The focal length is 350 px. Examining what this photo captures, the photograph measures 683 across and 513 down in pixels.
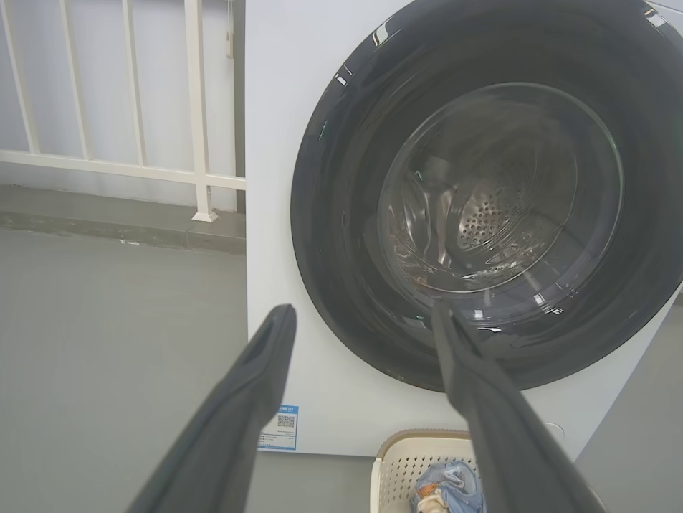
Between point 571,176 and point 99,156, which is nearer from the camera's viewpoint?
point 571,176

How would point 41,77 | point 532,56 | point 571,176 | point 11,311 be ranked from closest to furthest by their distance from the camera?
point 532,56
point 571,176
point 11,311
point 41,77

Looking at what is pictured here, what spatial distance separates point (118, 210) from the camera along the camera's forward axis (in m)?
1.37

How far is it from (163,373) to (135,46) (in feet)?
3.35

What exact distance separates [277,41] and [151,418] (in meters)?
0.66

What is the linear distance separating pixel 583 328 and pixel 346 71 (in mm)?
423

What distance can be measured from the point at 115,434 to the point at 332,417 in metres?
0.39

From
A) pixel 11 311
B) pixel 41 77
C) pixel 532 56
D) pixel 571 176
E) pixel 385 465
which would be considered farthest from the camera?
pixel 41 77

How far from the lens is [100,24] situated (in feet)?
3.71

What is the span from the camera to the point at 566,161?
0.40 metres

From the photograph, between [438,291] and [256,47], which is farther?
[438,291]

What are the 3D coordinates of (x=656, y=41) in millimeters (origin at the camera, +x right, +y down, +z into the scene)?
(288, -198, 295)

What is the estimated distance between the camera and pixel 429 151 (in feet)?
1.33

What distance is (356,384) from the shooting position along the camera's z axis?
20.36 inches

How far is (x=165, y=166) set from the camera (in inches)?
52.74

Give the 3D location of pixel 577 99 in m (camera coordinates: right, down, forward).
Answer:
(0.244, -0.164, 0.348)

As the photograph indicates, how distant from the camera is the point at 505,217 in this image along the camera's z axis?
45.1 centimetres

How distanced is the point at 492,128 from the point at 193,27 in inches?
42.58

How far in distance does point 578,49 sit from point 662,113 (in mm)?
115

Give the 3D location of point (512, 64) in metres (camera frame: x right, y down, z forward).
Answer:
(0.165, -0.187, 0.334)

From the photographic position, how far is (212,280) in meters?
1.14

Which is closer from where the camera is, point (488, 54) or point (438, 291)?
point (488, 54)

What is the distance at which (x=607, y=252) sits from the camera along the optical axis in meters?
0.41
